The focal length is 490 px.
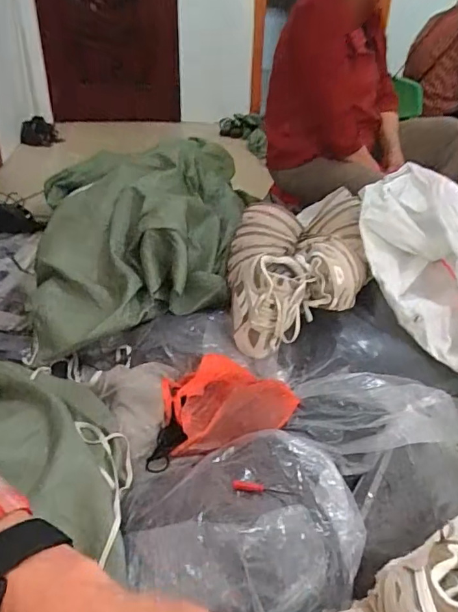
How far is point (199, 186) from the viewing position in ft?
4.884

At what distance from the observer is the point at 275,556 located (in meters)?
0.672

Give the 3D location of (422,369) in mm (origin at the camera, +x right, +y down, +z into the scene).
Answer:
(427, 139, 1063)

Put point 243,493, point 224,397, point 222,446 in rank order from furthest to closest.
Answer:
point 224,397 > point 222,446 > point 243,493

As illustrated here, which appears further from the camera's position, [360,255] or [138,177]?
[138,177]

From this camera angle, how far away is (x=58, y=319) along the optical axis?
1.150 metres

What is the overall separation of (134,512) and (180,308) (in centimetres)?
53.3

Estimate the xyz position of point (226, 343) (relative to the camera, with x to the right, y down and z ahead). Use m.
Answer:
(-0.006, 0.083, 1.073)

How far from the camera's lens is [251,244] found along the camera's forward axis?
46.72 inches

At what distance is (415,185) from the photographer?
1240mm

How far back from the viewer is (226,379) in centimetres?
98.6

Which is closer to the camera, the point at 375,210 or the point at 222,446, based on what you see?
the point at 222,446

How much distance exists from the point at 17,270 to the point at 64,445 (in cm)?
91.0

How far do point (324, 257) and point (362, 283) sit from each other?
199 mm

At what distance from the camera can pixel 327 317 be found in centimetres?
111.1

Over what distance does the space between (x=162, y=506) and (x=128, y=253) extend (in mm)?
626

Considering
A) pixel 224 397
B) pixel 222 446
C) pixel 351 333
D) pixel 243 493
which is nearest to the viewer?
pixel 243 493

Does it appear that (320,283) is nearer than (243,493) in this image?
No

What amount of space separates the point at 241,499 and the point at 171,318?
0.493 m

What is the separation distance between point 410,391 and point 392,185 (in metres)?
0.527

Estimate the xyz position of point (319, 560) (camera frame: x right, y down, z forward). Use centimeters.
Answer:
(12.8, 36.1, 68.3)

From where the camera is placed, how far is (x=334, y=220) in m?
1.239

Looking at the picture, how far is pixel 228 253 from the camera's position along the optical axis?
1.225 meters
